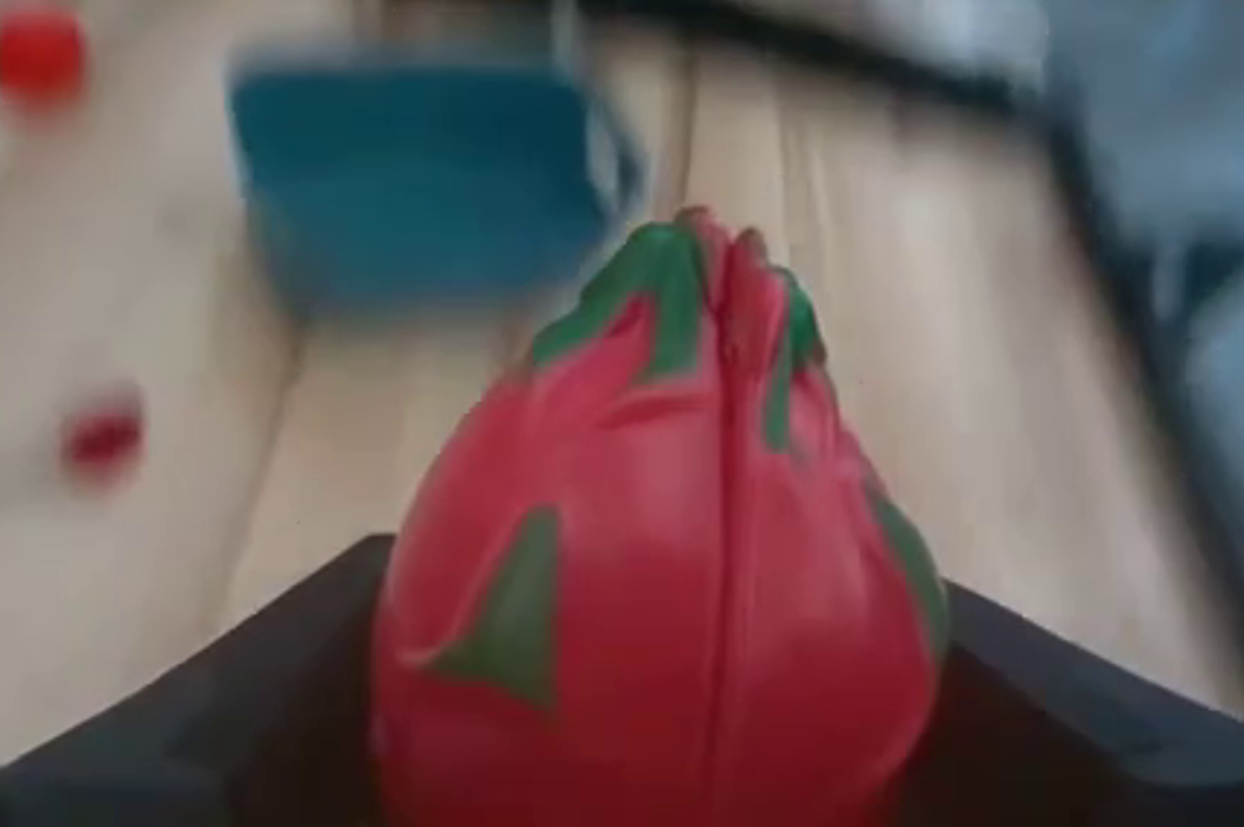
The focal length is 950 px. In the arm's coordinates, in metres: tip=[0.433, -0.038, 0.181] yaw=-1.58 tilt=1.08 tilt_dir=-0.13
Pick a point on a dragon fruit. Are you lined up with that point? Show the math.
Dragon fruit: pixel (656, 586)
Going straight down, the gripper lands at: (617, 564)
Error right in the picture ~ -0.009 m, after correcting for the viewing angle (in raw pixels, the point is right of the landing spot)
Error up in the picture ~ -0.022 m
Picture right, in the arm's axes = (cos(yaw), sin(yaw)) = (cos(-1.58), sin(-1.58)) = (-0.009, -1.000)
Picture up, in the arm's axes = (-sin(yaw), cos(yaw)) = (1.000, -0.009)
Move = error right * picture right + error up * picture up = -0.009 * (-0.009, -1.000) + (-0.022) * (1.000, -0.009) = (-0.022, 0.009) m
Target = tip + move = (0.433, -0.038) + (-0.022, 0.009) = (0.411, -0.029) m
Distance to move = sqrt((-0.022)**2 + 0.009**2) = 0.024 m
Lined up (within 0.02 m)? 0.024 >= 0.02, so no
